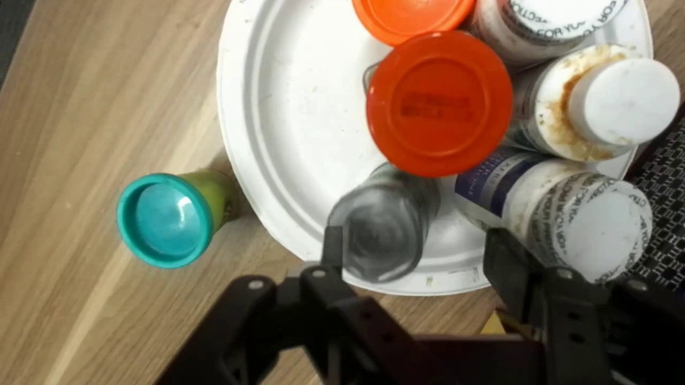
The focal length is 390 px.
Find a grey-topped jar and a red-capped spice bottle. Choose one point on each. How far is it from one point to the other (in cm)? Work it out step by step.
Grey-topped jar: at (383, 235), depth ≈ 15.8 cm
Red-capped spice bottle: at (441, 104), depth ≈ 11.6 cm
Gap across the image ≈ 4.5 cm
Depth gap = 15.8 - 11.6 = 4.2 cm
Straight-line distance = √(gap across the image² + depth gap²) = √(4.5² + 4.2²) = 6.2 cm
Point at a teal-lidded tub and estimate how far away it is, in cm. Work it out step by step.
Location: (165, 220)
Opposite edges: (117, 225), (240, 213)
Size in the image = √((240 - 117)² + (225 - 213)²) = 124 px
Real size ≈ 6.9 cm
Depth = focal length · real size / size in the image = 390 · 6.9 / 124 = 21.7 cm
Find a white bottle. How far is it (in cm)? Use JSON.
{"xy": [591, 229], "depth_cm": 12.8}
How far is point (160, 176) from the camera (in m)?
0.195
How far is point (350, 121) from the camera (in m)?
0.226
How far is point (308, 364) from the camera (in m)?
0.274
